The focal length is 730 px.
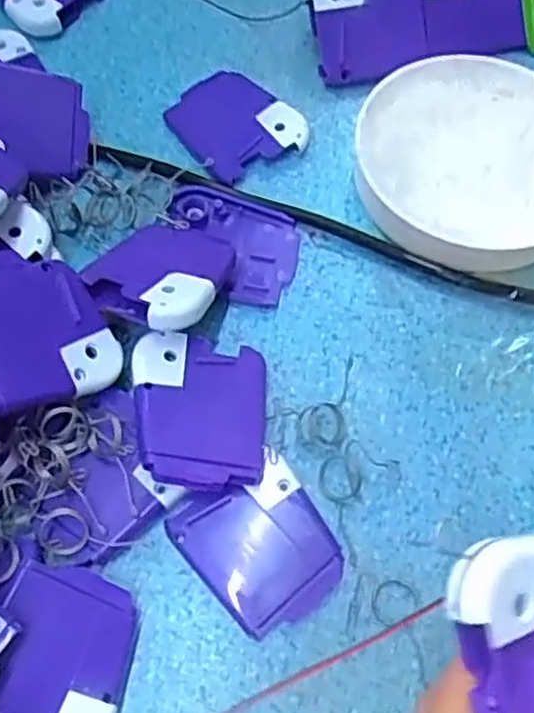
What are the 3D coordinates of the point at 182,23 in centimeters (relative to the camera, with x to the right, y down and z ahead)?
(-4.4, -17.4, 38.4)

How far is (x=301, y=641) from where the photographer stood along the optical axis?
0.852 feet

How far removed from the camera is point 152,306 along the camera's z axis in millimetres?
270

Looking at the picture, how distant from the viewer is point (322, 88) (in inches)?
14.33

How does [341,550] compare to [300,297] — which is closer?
[341,550]

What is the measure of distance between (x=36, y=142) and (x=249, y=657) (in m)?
0.234

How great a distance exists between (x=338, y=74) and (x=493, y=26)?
84 millimetres

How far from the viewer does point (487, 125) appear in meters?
0.338

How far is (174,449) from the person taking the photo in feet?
0.862

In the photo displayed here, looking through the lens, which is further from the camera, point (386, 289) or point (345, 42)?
point (345, 42)

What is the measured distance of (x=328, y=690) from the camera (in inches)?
9.96

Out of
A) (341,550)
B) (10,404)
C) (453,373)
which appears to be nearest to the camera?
(10,404)

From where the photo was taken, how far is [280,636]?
0.260 meters

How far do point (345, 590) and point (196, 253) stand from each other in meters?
0.147

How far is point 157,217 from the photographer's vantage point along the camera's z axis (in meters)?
0.325

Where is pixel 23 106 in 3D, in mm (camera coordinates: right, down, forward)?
(-108, -111, 322)

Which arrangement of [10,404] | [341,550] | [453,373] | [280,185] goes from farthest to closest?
[280,185] → [453,373] → [341,550] → [10,404]

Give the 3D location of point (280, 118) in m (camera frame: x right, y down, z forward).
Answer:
(0.006, -0.113, 0.349)

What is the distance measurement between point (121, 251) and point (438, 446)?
0.500 ft

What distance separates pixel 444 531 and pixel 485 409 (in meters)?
0.054

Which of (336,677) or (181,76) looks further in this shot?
(181,76)

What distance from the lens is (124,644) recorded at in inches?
9.81

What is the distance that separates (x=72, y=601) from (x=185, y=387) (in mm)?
87
